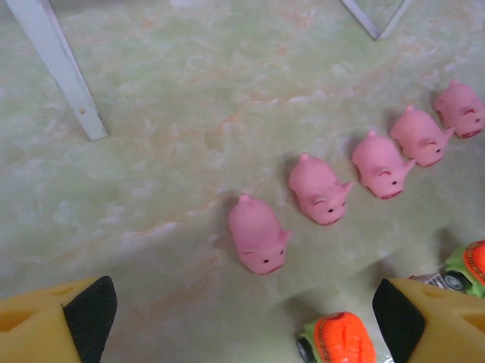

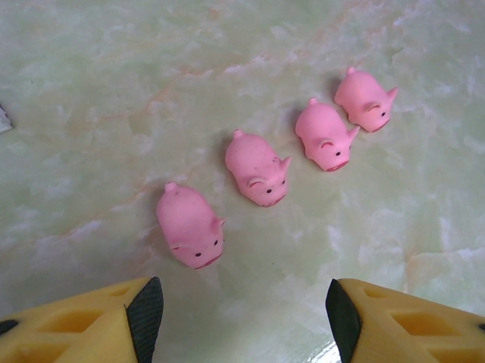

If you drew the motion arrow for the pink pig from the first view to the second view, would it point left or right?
left
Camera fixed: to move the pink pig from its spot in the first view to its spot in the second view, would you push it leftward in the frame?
yes
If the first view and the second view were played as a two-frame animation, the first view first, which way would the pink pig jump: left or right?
left
